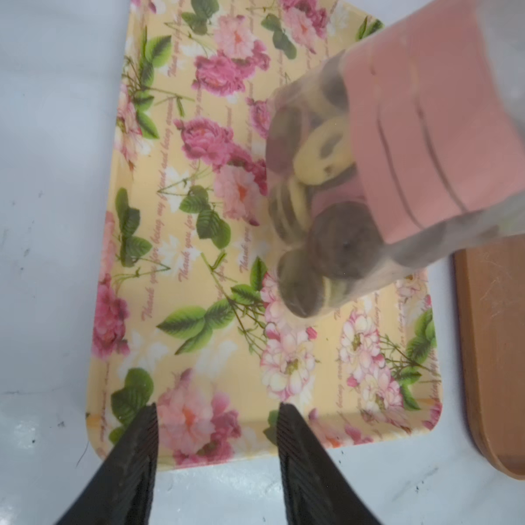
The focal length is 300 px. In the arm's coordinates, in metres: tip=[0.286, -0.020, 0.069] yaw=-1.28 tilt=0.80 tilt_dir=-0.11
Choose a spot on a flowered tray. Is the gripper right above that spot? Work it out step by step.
Flowered tray: pixel (196, 347)
Spot straight below the gripper: (180, 393)
Error right in the image: about 0.008 m
Error up in the image: about 0.021 m
Image right, in the arm's axes = (cos(yaw), sin(yaw)) = (cos(-1.28), sin(-1.28)) = (0.287, -0.958)
Image up, in the arm's axes = (-sin(yaw), cos(yaw)) = (0.958, 0.287)
Move = error right * image right + error up * image up = 0.008 * (0.287, -0.958) + 0.021 * (0.958, 0.287) = (0.022, -0.002) m
New position = tip + move = (0.286, -0.020) + (0.022, -0.002) = (0.308, -0.022) m
Distance to move = sqrt(0.022^2 + (-0.002)^2) = 0.022 m
Lined up (within 0.02 m)? 0.022 >= 0.02, so no
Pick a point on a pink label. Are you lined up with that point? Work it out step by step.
Pink label: pixel (438, 150)
Spot straight below the gripper: (180, 393)
Error right in the image: about 0.056 m
Error up in the image: about 0.077 m
Image right, in the arm's axes = (cos(yaw), sin(yaw)) = (cos(-1.28), sin(-1.28)) = (0.287, -0.958)
Image up, in the arm's axes = (-sin(yaw), cos(yaw)) = (0.958, 0.287)
Move = error right * image right + error up * image up = 0.056 * (0.287, -0.958) + 0.077 * (0.958, 0.287) = (0.090, -0.032) m
New position = tip + move = (0.286, -0.020) + (0.090, -0.032) = (0.376, -0.052) m
Distance to move = sqrt(0.090^2 + (-0.032)^2) = 0.096 m
Lined up (within 0.02 m)? 0.096 >= 0.02, so no
